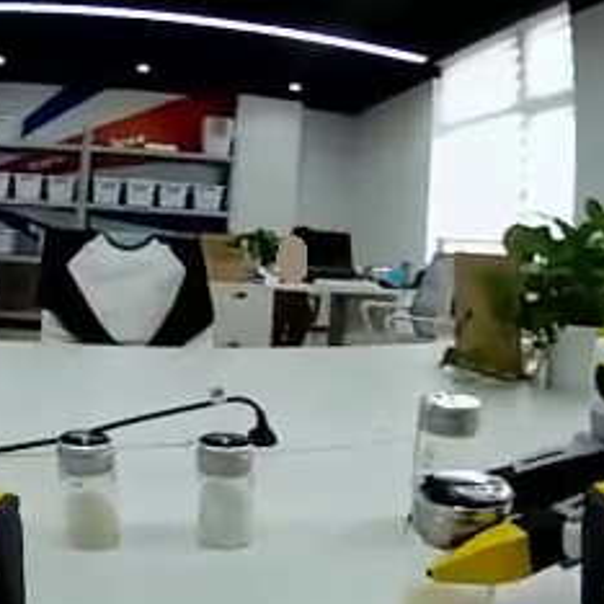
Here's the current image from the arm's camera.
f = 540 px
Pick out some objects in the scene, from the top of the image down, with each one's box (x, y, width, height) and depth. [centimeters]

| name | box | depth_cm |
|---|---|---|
| white storage bin | [13, 173, 31, 28] | 456.8 |
| green potted plant | [232, 227, 49, 44] | 342.9 |
| black office chair | [36, 230, 178, 116] | 127.4 |

